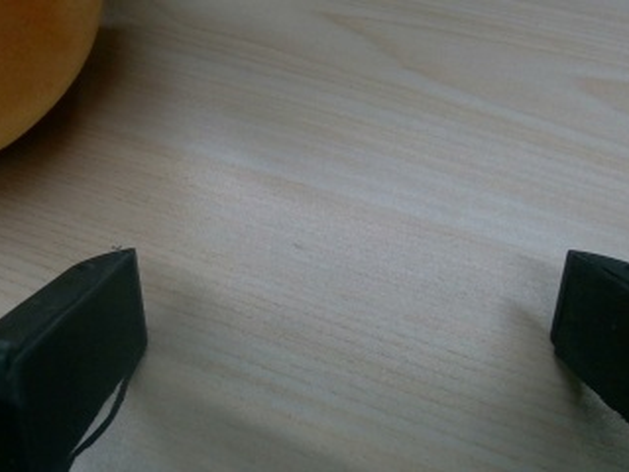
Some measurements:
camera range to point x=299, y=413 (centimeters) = 9.4
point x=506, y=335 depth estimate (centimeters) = 10.1
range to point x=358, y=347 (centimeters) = 10.0
